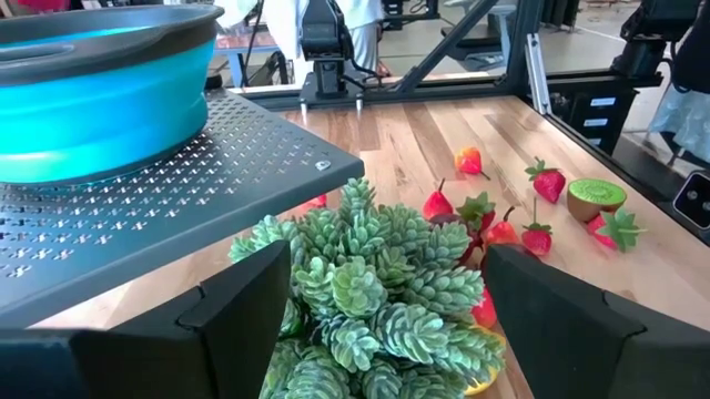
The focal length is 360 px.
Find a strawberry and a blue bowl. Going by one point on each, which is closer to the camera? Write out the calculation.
Strawberry: pixel (548, 178), depth ≈ 41.0 cm
Blue bowl: pixel (104, 55), depth ≈ 15.3 cm
Compare the depths: 15.3 < 41.0
Answer: blue bowl
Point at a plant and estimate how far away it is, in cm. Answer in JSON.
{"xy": [378, 343], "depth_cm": 13.4}
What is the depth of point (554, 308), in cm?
7.5
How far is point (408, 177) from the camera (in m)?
0.482
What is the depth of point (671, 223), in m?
0.371
